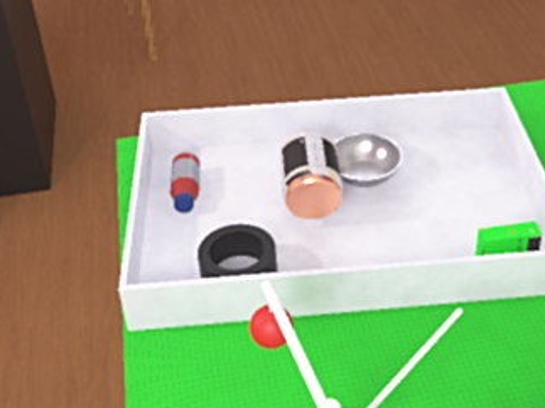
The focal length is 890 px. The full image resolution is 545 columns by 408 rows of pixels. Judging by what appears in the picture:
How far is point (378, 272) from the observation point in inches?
45.29

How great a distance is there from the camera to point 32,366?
2085mm

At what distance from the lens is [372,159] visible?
143.0 cm

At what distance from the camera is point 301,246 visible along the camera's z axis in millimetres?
1292

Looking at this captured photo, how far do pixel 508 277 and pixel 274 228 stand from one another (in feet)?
1.160

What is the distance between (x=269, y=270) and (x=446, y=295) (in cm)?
24.0

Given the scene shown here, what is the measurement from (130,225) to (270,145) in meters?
0.335

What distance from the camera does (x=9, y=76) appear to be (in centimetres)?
232.5

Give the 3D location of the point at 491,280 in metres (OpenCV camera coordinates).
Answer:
(0.291, 0.102, 1.171)

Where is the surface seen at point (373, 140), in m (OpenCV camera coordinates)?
(0.165, -0.102, 1.429)

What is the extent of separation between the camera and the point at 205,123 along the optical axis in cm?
146.4

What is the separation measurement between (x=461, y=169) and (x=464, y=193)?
0.060 meters

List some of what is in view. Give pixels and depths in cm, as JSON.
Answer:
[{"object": "jar", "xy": [309, 176], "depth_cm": 125.6}, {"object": "ball", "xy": [267, 327], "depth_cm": 85.0}, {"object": "bowl", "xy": [366, 159], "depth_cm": 143.2}]

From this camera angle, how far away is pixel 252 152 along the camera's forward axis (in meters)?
1.475

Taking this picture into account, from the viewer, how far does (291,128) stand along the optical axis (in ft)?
4.849
